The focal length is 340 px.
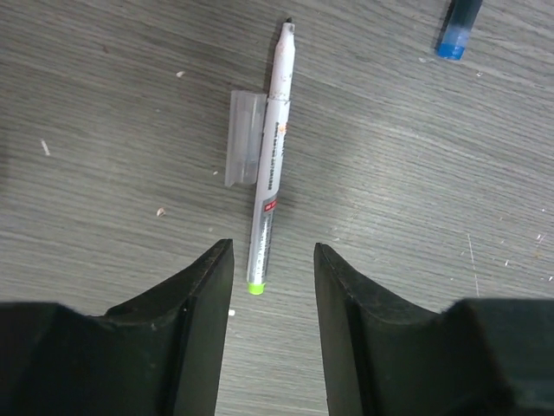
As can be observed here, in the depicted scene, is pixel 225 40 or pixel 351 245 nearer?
pixel 225 40

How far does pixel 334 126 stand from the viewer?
15.6 cm

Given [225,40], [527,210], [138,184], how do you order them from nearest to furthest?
1. [225,40]
2. [138,184]
3. [527,210]

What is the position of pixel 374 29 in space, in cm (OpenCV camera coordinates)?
(4.1, -7.5, 14.1)

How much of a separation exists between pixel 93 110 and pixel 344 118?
0.362ft

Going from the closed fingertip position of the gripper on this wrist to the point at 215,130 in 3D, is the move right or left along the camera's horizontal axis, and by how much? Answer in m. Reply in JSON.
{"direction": "left", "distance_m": 0.025}

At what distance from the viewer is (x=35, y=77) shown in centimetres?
13.7

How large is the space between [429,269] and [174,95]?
0.535ft

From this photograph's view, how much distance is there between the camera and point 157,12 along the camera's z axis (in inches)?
5.19

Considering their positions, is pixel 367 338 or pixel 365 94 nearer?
pixel 367 338

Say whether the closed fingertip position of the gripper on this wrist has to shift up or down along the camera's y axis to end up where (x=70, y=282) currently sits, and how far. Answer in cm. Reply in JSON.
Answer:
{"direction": "down", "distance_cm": 2.2}

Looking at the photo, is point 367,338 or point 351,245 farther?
point 351,245

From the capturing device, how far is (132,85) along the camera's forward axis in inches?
5.58

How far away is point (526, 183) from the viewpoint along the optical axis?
0.176 m

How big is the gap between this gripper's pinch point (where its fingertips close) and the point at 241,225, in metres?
0.030

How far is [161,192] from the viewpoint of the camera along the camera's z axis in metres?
0.162

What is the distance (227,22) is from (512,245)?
0.191 metres

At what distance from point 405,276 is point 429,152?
0.240 feet

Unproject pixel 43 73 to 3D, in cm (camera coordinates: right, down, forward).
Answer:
(-9.6, -5.6, 13.7)

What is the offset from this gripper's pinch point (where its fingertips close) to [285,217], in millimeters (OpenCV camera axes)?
(6, -13, 24)

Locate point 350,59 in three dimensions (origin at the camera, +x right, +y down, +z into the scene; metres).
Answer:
(0.031, -0.064, 0.145)

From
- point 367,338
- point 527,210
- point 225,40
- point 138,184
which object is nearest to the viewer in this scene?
point 367,338

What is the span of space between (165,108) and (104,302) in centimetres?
11.3

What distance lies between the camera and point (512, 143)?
0.547ft

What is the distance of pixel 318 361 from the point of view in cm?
21.7

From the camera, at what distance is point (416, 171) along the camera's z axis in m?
0.168
